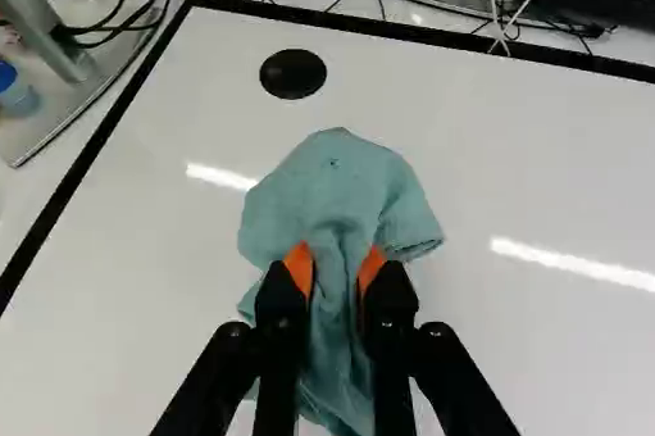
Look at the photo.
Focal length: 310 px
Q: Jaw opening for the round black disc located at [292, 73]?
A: Around 8.6 centimeters
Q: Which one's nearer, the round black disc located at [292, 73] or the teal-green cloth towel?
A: The teal-green cloth towel
